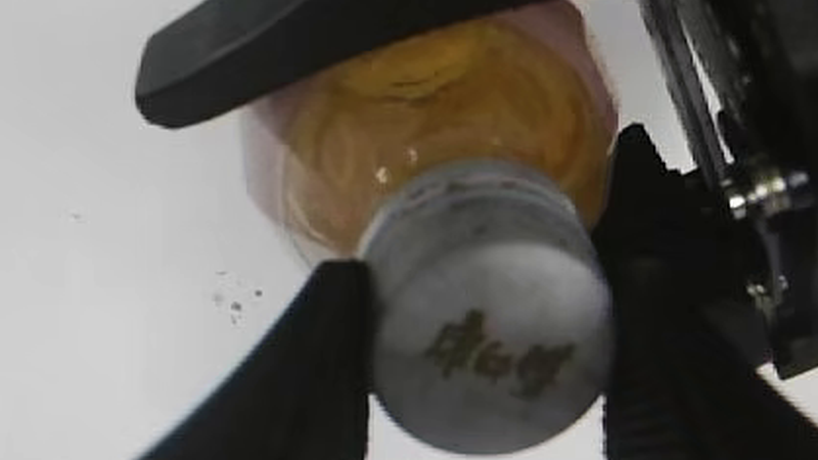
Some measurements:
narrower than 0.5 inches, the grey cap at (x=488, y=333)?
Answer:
no
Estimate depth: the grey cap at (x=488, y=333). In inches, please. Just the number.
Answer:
4.3
